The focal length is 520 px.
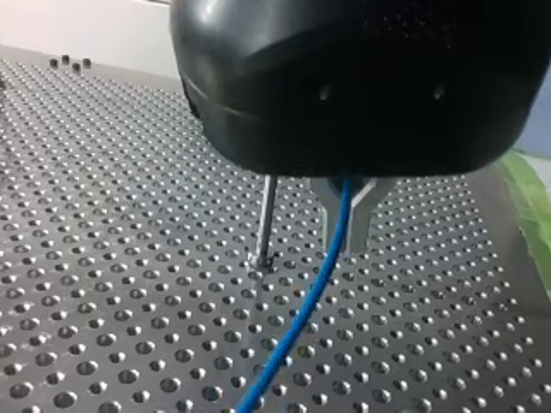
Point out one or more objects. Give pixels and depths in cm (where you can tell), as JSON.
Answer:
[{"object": "thin blue cable", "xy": [303, 314]}, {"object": "slim post", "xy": [266, 221], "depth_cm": 33.3}]

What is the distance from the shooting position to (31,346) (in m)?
0.257

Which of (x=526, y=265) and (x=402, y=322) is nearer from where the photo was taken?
(x=402, y=322)

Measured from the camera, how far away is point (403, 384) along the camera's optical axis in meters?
0.265

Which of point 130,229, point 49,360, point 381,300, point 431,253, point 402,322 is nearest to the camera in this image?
point 49,360

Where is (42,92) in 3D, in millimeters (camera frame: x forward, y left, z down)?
(592, 254, -125)

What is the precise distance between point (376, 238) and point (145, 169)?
0.669 feet

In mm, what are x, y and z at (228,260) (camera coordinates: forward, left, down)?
(344, 31, 36)

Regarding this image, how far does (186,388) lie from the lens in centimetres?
24.5

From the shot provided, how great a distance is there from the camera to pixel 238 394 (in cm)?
24.5

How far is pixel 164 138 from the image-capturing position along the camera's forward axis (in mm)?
521

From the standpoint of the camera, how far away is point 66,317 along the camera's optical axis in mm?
278

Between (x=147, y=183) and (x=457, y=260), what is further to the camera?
(x=147, y=183)

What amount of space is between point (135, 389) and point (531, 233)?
35.6 centimetres

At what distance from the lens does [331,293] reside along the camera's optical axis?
0.326 metres

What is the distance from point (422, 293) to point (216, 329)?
0.461 feet

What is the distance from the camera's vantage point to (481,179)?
1.772 ft

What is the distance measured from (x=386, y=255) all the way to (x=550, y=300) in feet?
0.379
